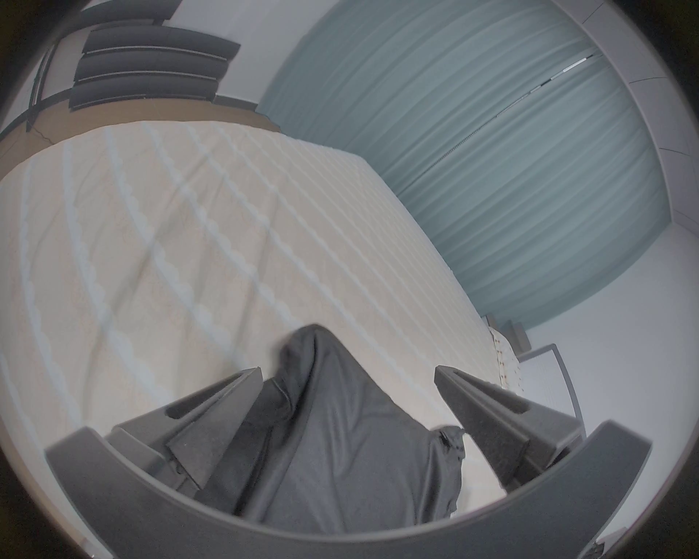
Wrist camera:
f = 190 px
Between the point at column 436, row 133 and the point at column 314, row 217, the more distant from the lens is the point at column 436, row 133.
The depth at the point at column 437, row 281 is 73.1 centimeters.
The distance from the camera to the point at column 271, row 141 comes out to 40.5 centimeters.
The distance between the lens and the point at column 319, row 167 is 50.9 centimeters.
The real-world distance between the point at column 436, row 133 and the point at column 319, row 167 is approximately 104.9 centimeters.
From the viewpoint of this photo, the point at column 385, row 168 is 124.2 centimeters away.
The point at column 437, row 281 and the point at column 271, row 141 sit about 75.0 centimeters from each other.
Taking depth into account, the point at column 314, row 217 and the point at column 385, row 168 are 116.7 centimeters apart.
